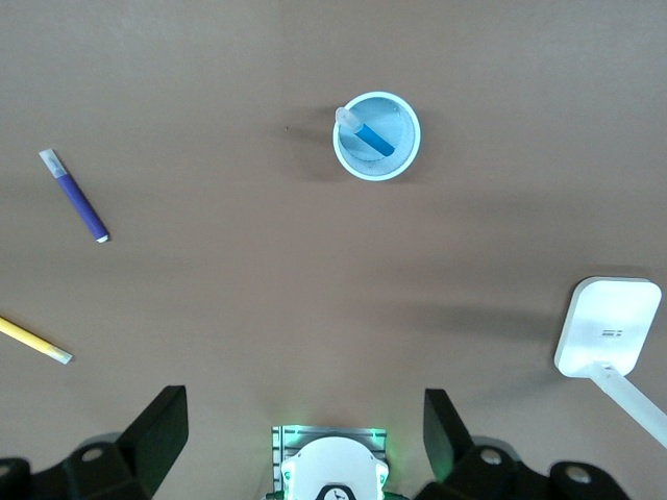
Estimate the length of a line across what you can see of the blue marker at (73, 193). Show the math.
Actual size ≈ 13.5 cm
Endpoints: (45, 150), (105, 241)
Size in the image = √((105 − 45)² + (241 − 150)²) = 109 px
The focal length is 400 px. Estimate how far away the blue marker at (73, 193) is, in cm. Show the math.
Distance = focal length × actual size ÷ size in the image = 400 × 13.5 ÷ 109 = 49.5 cm
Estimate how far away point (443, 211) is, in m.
0.544
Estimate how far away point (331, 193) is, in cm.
53.5
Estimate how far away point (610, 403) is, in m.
0.661
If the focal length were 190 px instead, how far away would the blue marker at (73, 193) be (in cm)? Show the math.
Distance = focal length × actual size ÷ size in the image = 190 × 13.5 ÷ 109 = 23.5 cm
